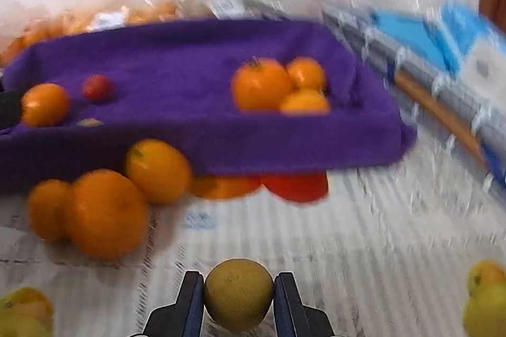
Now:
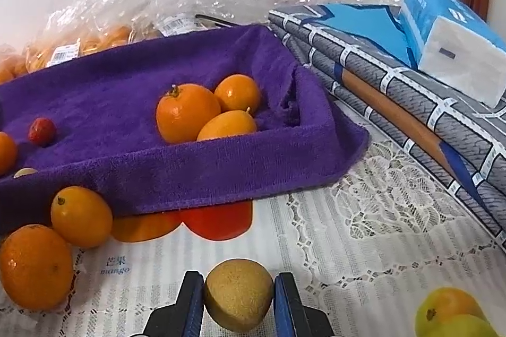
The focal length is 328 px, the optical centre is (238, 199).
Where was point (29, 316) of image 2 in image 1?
[98, 269]
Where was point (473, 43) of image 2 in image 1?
[504, 64]
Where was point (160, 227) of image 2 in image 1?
[241, 188]
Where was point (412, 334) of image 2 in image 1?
[465, 294]
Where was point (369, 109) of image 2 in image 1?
[417, 106]
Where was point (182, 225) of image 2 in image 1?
[263, 188]
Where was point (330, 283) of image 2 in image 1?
[400, 249]
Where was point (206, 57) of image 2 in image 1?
[263, 42]
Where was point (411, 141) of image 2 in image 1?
[453, 138]
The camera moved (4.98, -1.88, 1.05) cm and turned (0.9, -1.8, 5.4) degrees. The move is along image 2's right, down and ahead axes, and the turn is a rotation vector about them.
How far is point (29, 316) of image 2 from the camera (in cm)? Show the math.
Same point in image 1: (98, 269)
Lens distortion: too large to triangulate
Estimated depth ≈ 13.8 cm
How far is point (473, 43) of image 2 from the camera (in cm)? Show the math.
Same point in image 1: (504, 64)
Lens distortion: too large to triangulate
Estimated depth ≈ 18.9 cm
